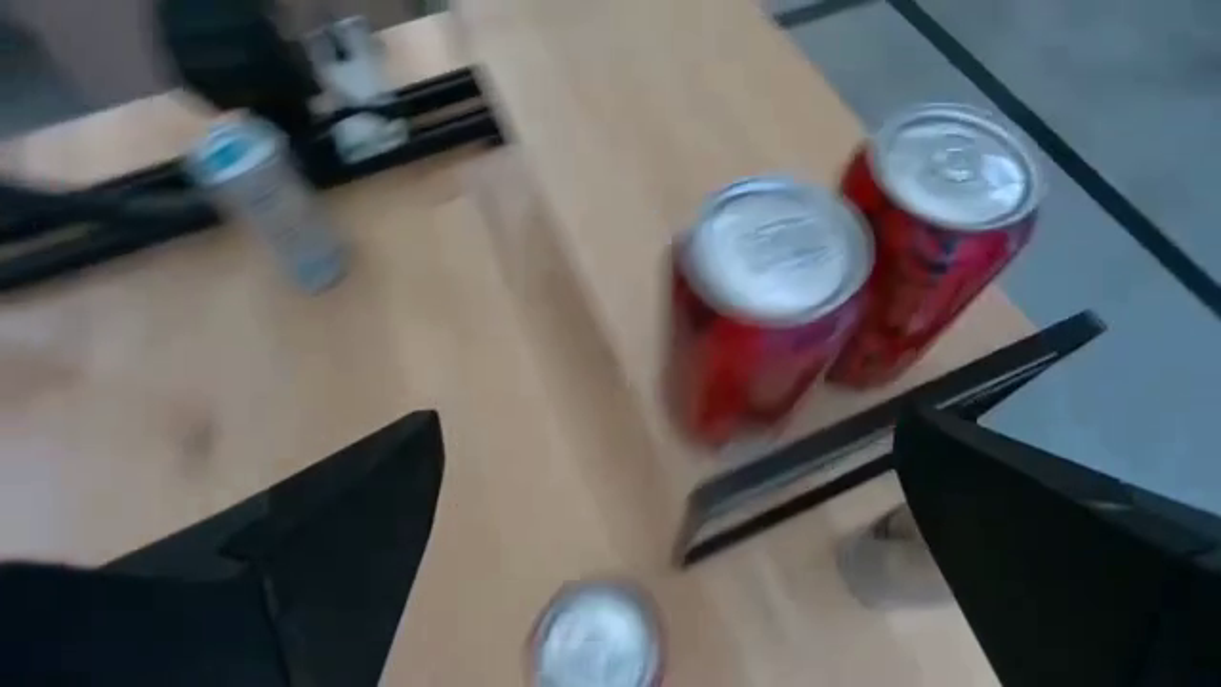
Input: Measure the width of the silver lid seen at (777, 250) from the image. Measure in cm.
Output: 5.3
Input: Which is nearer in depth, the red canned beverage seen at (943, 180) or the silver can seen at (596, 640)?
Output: red canned beverage
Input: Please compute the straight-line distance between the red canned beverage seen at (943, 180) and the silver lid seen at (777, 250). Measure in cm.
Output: 6.0
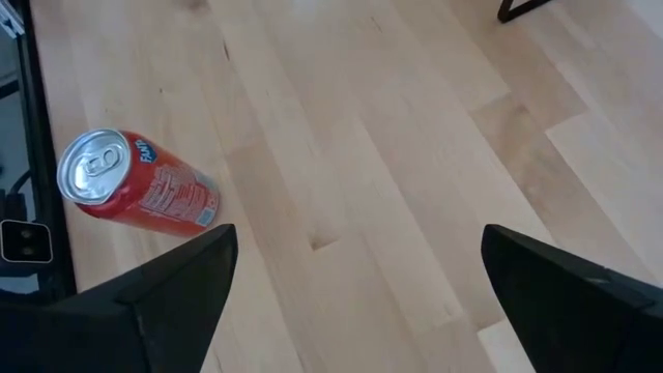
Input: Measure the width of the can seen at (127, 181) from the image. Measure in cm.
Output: 6.2
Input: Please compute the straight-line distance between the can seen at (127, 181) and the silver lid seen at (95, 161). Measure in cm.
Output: 2.8
